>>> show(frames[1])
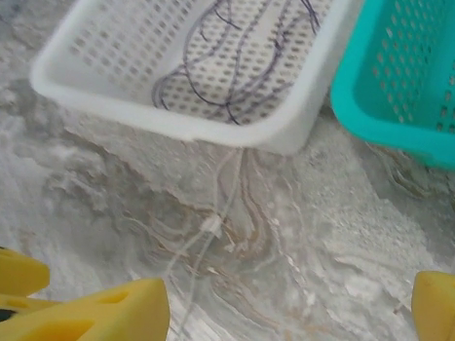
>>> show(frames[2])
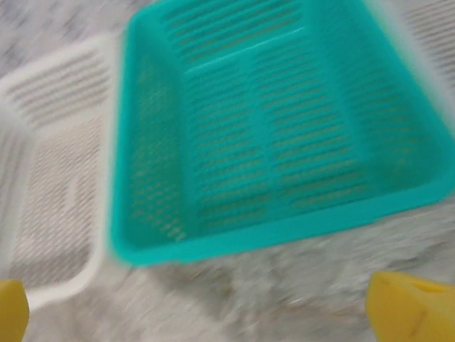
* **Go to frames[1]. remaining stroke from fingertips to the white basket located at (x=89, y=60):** 29 centimeters
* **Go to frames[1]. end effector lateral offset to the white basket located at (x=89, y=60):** left: 19 centimeters
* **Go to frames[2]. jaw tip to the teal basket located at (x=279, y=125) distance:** 33 centimeters
